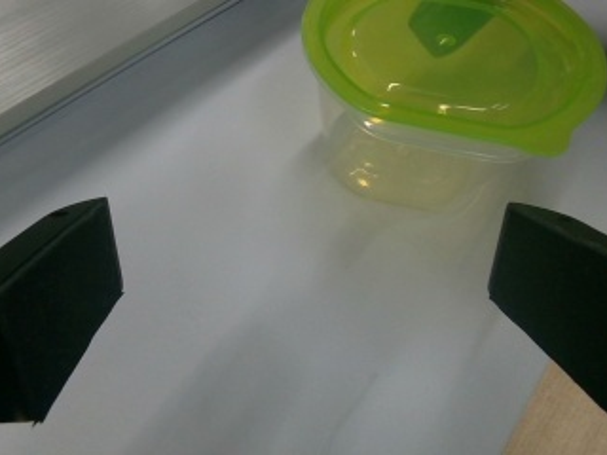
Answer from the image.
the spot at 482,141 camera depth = 0.123 m
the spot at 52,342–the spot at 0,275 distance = 0.016 m
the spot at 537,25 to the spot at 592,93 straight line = 0.043 m
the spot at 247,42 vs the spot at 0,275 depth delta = 0.178 m
